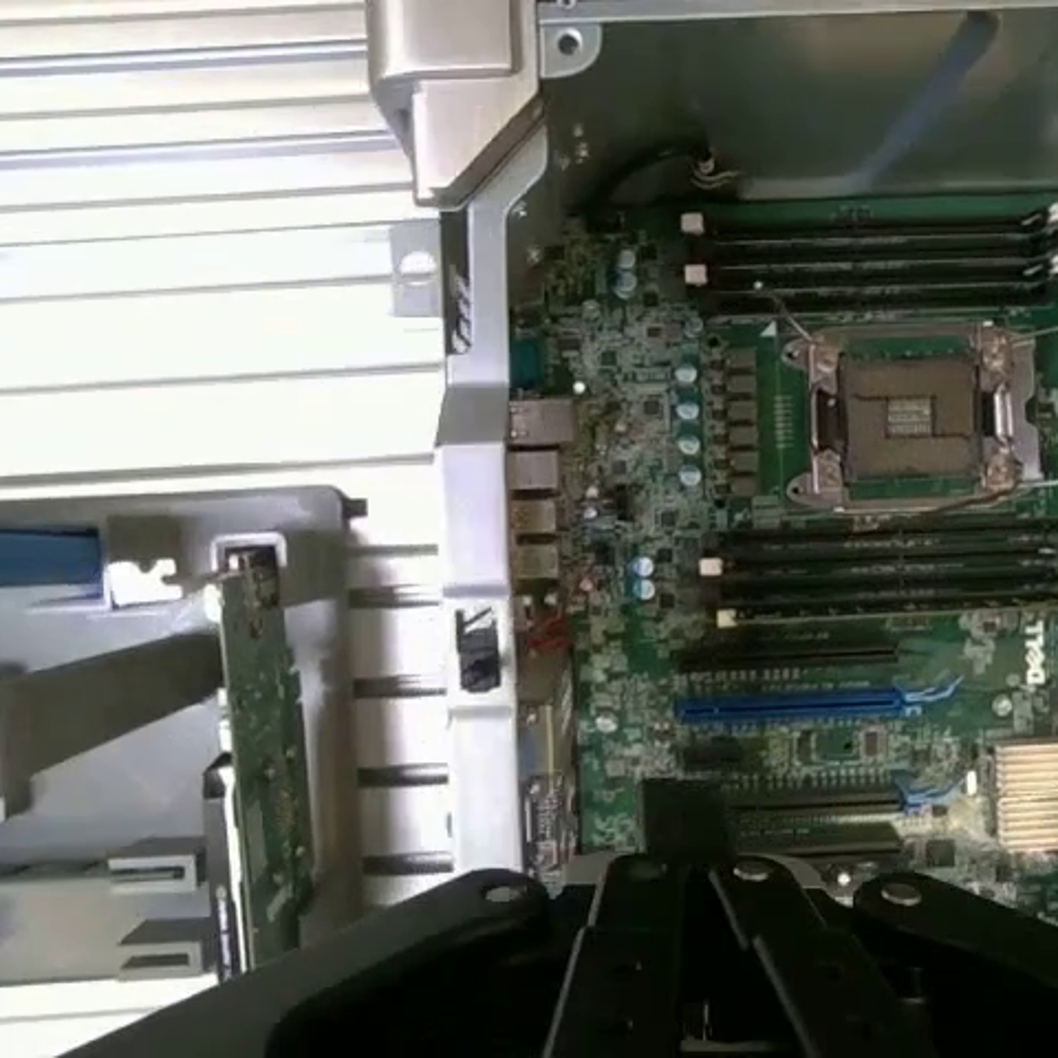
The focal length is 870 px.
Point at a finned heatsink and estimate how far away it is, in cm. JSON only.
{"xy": [1050, 787], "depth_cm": 35.2}
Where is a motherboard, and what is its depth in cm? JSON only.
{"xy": [640, 439], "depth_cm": 35.6}
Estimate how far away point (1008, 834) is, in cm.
35.3
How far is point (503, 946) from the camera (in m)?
0.10
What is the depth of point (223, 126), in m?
0.38
